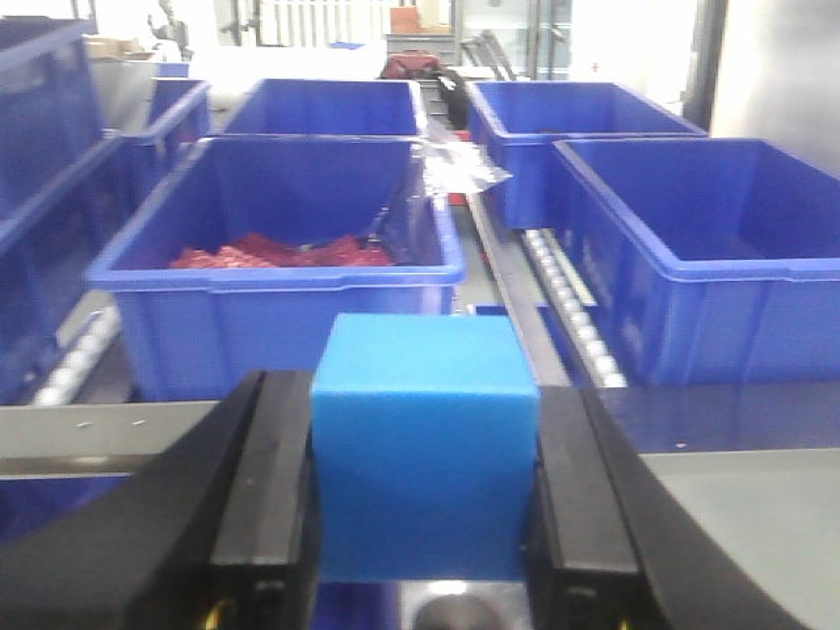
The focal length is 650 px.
Side to side, the width of the blue block at column 423, row 440 is about 3.3 cm.
When the blue block at column 423, row 440 and the shelf at column 566, row 302 are compared by distance to the camera, the closer is the blue block.
The direct distance between the blue block at column 423, row 440 and the shelf at column 566, row 302 works out to 83.9 cm.
